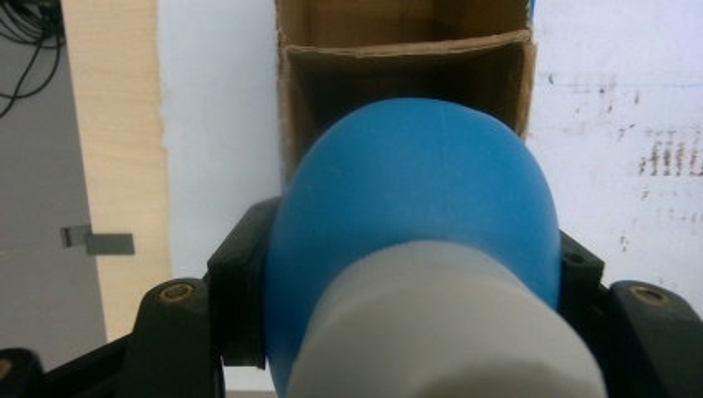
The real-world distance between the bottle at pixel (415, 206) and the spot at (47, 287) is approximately 1.344m.
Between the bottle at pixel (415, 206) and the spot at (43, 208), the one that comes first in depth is the bottle at pixel (415, 206).
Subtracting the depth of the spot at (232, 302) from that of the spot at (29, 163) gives 0.894m.
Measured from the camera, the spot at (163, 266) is 0.349m away.
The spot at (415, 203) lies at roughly 0.069m from the camera.
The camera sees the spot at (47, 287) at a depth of 1.036m.
